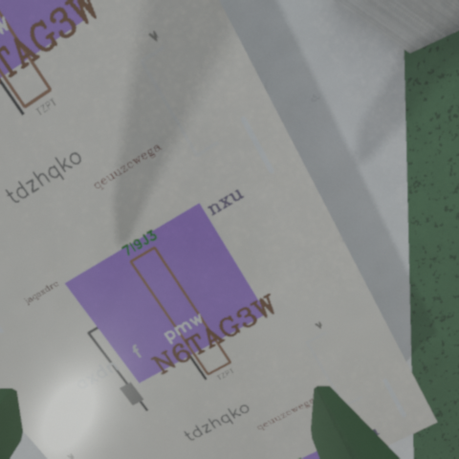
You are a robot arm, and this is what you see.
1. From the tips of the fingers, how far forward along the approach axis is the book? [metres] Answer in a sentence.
Counting only the direction the gripper points, the book is ahead of the jaw tips by 0.041 meters.
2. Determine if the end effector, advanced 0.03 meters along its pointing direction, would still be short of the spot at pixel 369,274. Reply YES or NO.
YES
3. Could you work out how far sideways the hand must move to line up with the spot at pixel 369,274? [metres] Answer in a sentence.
Compared with the fingertips, the spot at pixel 369,274 sits off to the side by 0.084 meters to the right.
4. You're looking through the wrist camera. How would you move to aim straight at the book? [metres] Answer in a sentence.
Lining the jaws up with the book requires a translation of 0.016 meters to the left and 0.035 meters up.
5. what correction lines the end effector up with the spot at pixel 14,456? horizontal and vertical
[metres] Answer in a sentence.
The gripper is lined up with the spot at pixel 14,456 once it moves 0.086 meters to the left and 0.086 meters down.
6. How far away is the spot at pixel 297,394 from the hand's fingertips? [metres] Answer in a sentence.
From the fingertips, the distance to the spot at pixel 297,394 comes to 0.069 meters.
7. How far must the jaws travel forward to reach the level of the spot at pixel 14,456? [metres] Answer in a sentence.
In the gripper's forward direction, the gap from the tips to the spot at pixel 14,456 measures 0.067 meters.
